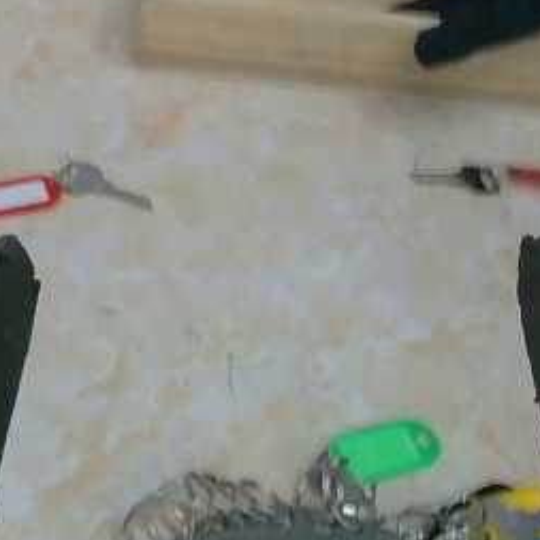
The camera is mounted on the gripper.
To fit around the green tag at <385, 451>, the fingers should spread 2 centimeters.
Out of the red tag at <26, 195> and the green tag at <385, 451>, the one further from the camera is the red tag.
